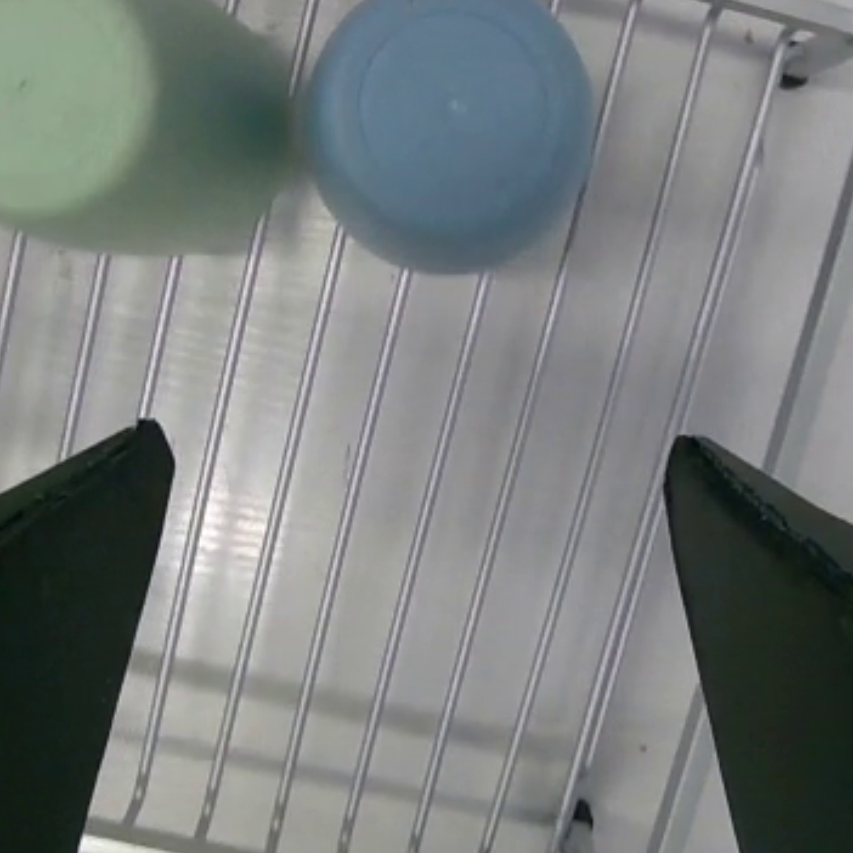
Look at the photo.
Is the pale green cup at (81, 95) beyond where the jaws end up after a 4.4 cm advance along their pointing direction? Yes.
Gripper needs to go left or right to reach the pale green cup at (81, 95)? Left.
Is the dish rack at (411, 679) less than 50 cm from the gripper's fingertips? Yes.
Determine the axial distance between the fingertips and the light blue cup at (448, 95). 7.2 cm.
